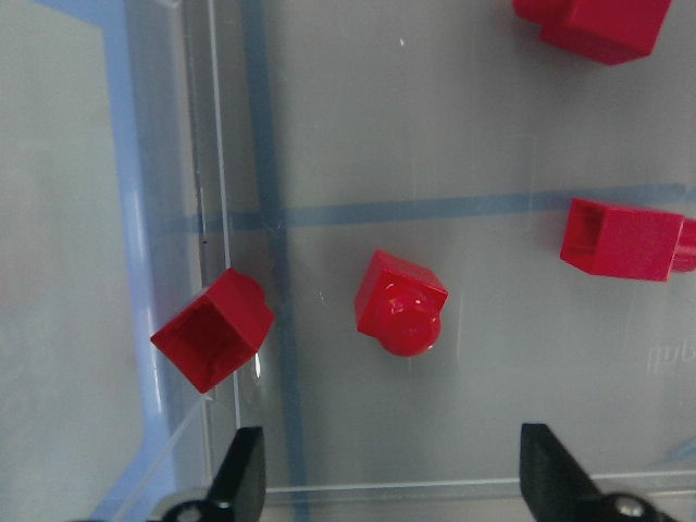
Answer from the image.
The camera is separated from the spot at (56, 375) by 24.6 cm.
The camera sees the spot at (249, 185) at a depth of 24.1 cm.
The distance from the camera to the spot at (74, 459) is 26.4 cm.
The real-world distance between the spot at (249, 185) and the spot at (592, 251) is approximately 15.9 cm.
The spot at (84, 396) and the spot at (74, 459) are 3.8 cm apart.
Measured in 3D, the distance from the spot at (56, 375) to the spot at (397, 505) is 19.3 cm.
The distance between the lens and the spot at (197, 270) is 24.8 cm.
